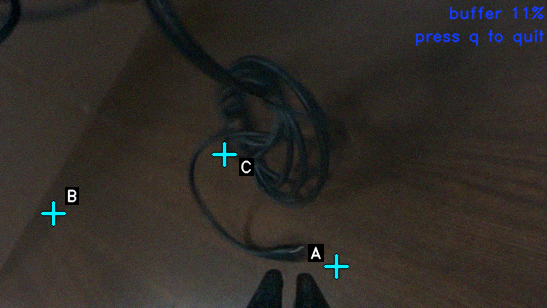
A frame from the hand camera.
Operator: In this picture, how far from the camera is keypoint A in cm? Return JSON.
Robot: {"result_cm": 29.1}
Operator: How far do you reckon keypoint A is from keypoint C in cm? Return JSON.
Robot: {"result_cm": 21.2}
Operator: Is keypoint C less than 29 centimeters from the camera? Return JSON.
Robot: {"result": false}
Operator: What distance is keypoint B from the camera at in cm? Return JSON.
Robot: {"result_cm": 72.3}
